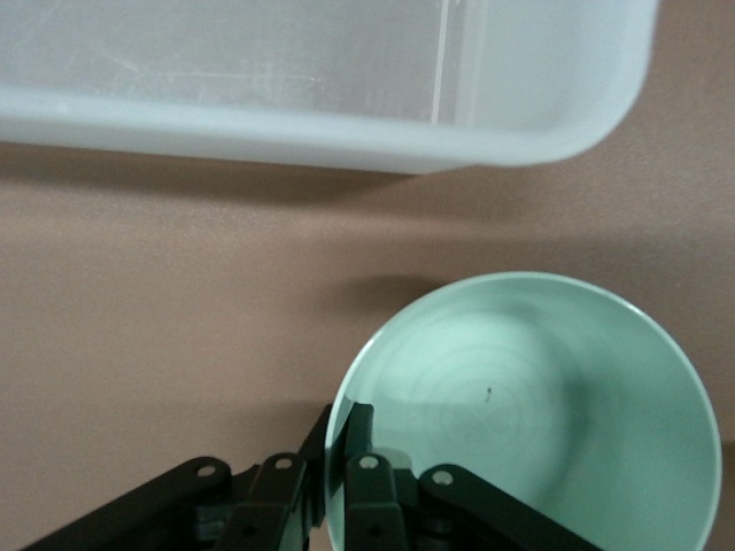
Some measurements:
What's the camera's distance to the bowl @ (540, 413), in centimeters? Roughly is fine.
18 cm
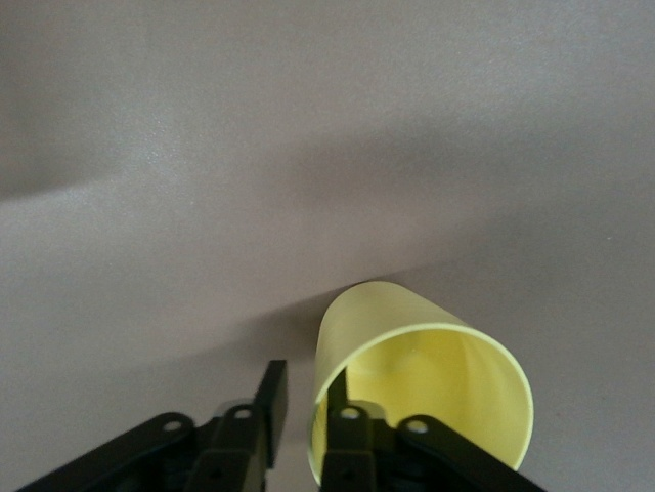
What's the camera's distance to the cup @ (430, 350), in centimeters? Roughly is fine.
19 cm
